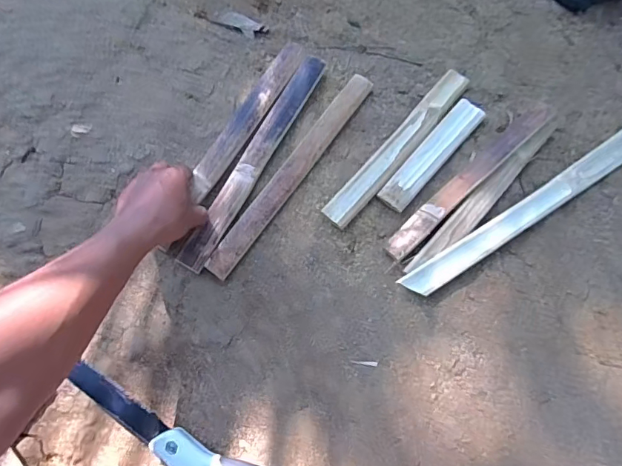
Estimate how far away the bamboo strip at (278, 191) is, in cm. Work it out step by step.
Opposite edges: (365, 77), (212, 276)
Physical span ≈ 33.6 cm
Span in pixels = √((365 - 212)² + (276 - 77)²) = 251 px
Focal length ≈ 470 px
Distance from the camera = focal length · physical span / span in pixels = 470 · 33.6 / 251 = 62.9 cm
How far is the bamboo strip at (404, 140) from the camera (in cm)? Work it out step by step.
Opposite edges: (463, 75), (330, 222)
Physical span ≈ 26.9 cm
Span in pixels = √((463 - 330)² + (222 - 75)²) = 198 px
Distance from the camera = focal length · physical span / span in pixels = 470 · 26.9 / 198 = 63.9 cm
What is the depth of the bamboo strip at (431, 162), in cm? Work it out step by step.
Opposite edges: (476, 105), (387, 205)
Physical span ≈ 18.0 cm
Span in pixels = √((476 - 387)² + (205 - 105)²) = 134 px
Distance from the camera = focal length · physical span / span in pixels = 470 · 18.0 / 134 = 63.1 cm
